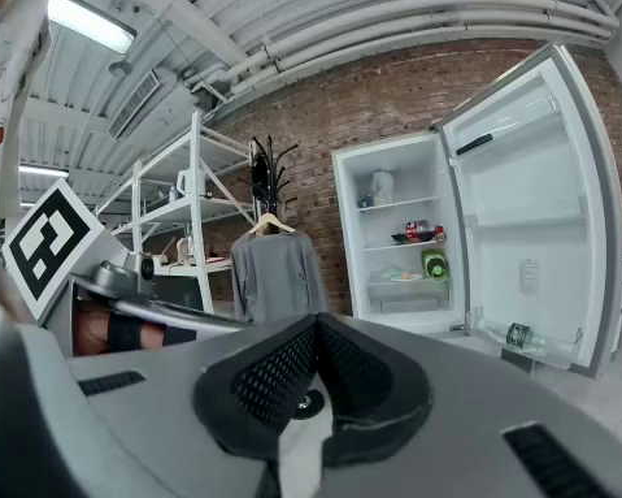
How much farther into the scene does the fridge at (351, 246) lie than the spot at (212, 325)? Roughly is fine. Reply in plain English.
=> It's 28 inches deeper.
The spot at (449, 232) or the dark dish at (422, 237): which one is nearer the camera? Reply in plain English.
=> Closer: the spot at (449, 232)
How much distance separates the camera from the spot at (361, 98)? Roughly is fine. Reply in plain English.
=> 48 inches.
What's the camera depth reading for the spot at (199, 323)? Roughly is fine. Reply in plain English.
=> Roughly 4 inches.
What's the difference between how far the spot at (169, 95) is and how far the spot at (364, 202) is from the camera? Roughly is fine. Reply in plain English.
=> Looks like 16 inches.
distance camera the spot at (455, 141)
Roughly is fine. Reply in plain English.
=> It's 20 inches away.
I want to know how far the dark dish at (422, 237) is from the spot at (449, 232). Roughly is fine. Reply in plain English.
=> Just about 5 inches.
